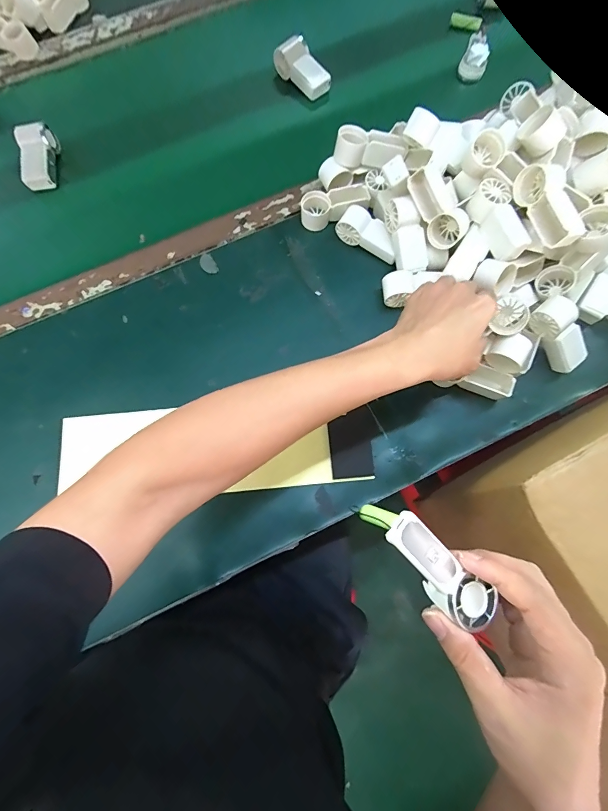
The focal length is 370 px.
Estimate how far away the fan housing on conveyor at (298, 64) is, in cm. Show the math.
Edge pixels: (281, 43), (320, 98)
Actual size: about 10.4 cm
Size in pixels = sqrt((320 - 281)^2 + (98 - 43)^2) = 67 px
Depth = focal length * actual size / size in pixels = 370 * 10.4 / 67 = 57.4 cm
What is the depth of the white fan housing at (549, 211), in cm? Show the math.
Edge pixels: (531, 164), (561, 247)
Actual size: about 9.8 cm
Size in pixels = sqrt((561 - 531)^2 + (247 - 164)^2) = 88 px
Depth = focal length * actual size / size in pixels = 370 * 9.8 / 88 = 41.2 cm
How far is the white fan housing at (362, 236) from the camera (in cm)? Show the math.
Edge pixels: (335, 226), (394, 254)
Actual size: about 8.9 cm
Size in pixels = sqrt((394 - 335)^2 + (254 - 226)^2) = 65 px
Depth = focal length * actual size / size in pixels = 370 * 8.9 / 65 = 50.7 cm
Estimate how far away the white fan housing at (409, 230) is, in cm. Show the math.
Edge pixels: (396, 197), (416, 272)
Actual size: about 9.8 cm
Size in pixels = sqrt((416 - 396)^2 + (272 - 197)^2) = 78 px
Depth = focal length * actual size / size in pixels = 370 * 9.8 / 78 = 46.5 cm
